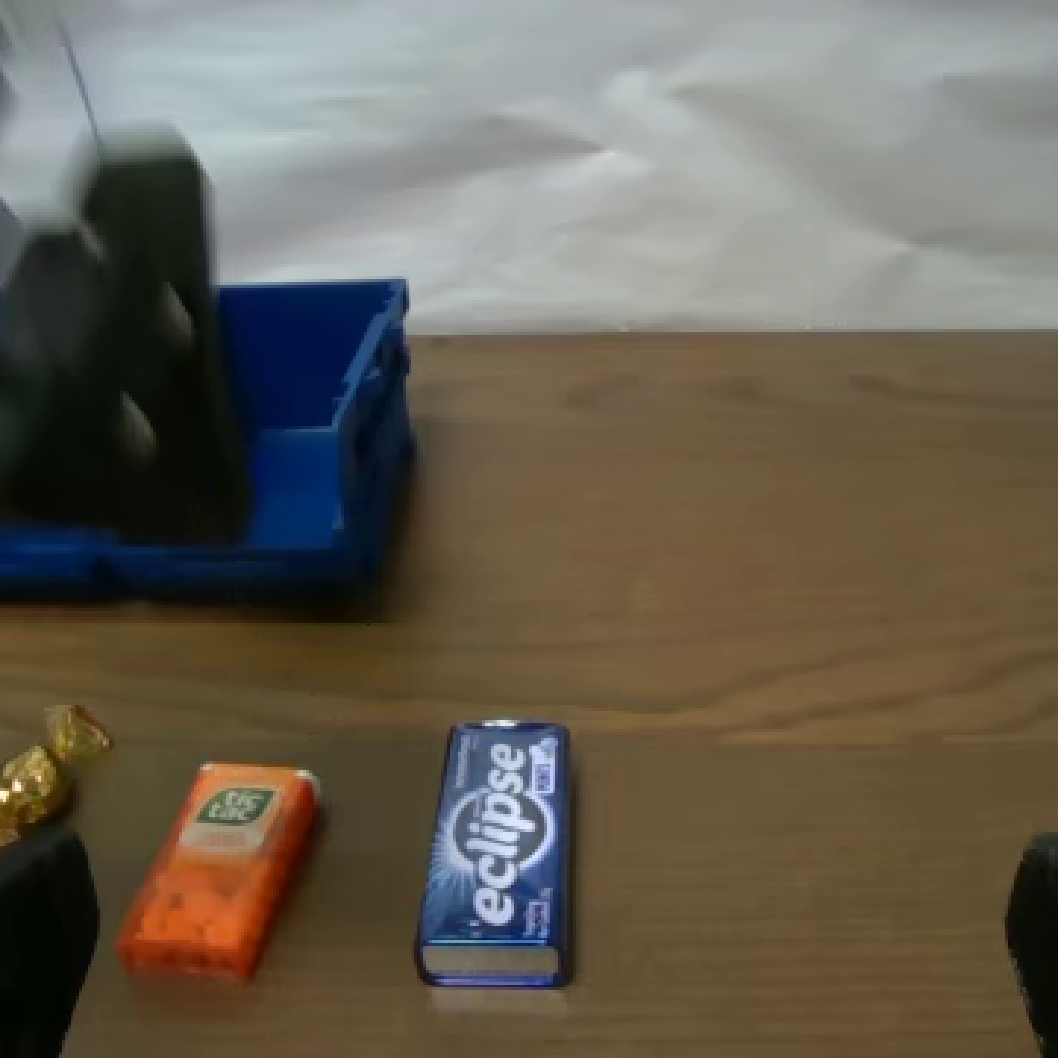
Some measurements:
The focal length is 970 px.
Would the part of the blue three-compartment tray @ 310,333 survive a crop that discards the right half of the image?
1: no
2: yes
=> 2
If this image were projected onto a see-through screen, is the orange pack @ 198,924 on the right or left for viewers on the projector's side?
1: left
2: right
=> 1
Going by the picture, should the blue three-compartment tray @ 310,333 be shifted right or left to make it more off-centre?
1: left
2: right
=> 1
